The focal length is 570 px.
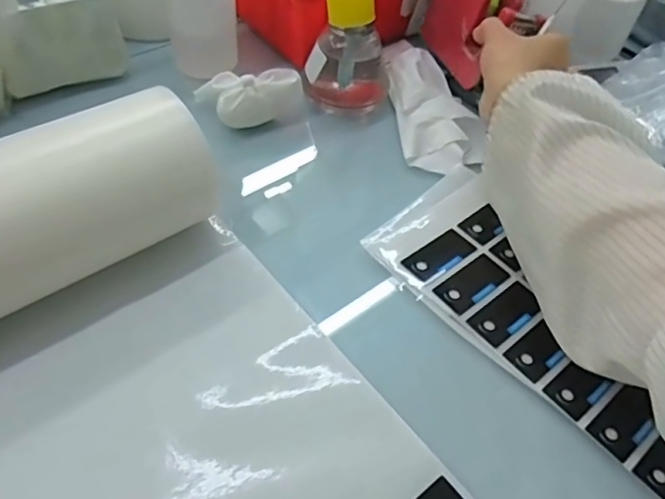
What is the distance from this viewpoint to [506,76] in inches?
16.35

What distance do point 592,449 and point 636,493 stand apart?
3.1 cm

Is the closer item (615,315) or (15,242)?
(615,315)

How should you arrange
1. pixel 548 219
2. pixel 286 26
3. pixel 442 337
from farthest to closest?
pixel 286 26 > pixel 442 337 > pixel 548 219

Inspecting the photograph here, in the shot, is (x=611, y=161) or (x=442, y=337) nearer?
(x=611, y=161)

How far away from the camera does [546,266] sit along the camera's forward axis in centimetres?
36.6

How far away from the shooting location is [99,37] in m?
0.492

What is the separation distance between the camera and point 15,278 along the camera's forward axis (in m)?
0.376

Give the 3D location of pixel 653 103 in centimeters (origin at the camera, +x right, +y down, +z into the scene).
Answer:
(24.2, -11.0, 42.6)

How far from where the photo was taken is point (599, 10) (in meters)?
0.559

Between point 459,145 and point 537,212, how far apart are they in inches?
6.12

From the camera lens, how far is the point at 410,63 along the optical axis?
1.752 ft

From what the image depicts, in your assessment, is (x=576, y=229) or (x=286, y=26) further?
(x=286, y=26)

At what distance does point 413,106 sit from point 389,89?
0.158 ft

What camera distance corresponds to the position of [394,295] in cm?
40.9

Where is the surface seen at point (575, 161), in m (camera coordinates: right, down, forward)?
(0.154, -0.056, 0.359)

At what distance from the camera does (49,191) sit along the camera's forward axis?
386 mm

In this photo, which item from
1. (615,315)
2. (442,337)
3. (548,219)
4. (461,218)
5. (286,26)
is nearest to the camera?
(615,315)

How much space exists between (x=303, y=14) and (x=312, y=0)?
0.021 meters

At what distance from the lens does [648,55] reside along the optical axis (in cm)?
51.8

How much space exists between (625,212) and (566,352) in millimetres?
99

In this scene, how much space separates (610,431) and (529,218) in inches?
5.58

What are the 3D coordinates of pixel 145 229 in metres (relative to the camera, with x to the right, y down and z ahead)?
(-0.139, -0.015, 0.421)
